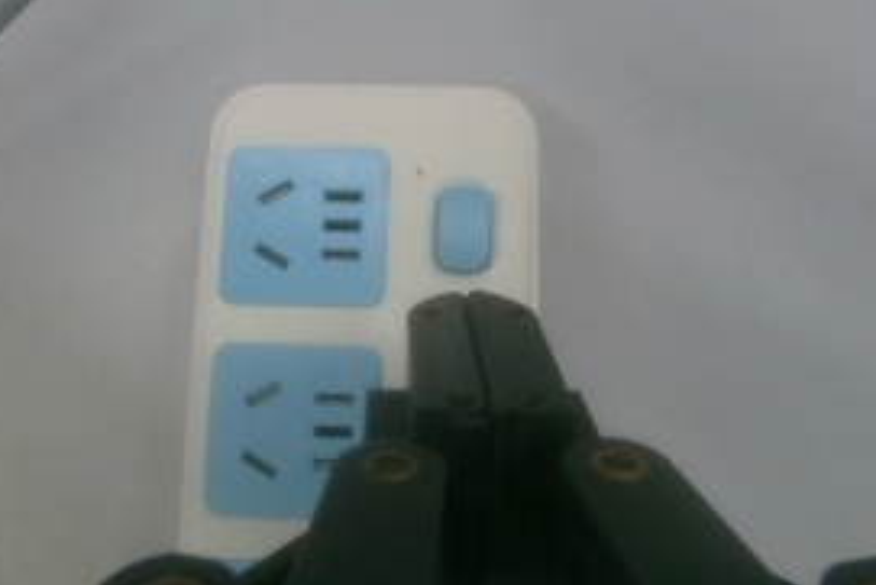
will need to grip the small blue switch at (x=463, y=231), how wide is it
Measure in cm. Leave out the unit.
1.2
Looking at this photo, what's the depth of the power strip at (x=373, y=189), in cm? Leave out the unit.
14.7
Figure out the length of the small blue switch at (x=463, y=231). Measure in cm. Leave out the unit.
1.8
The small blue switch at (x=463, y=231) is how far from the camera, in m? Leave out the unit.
0.144
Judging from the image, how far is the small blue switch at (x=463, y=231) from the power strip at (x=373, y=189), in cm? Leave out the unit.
2.1
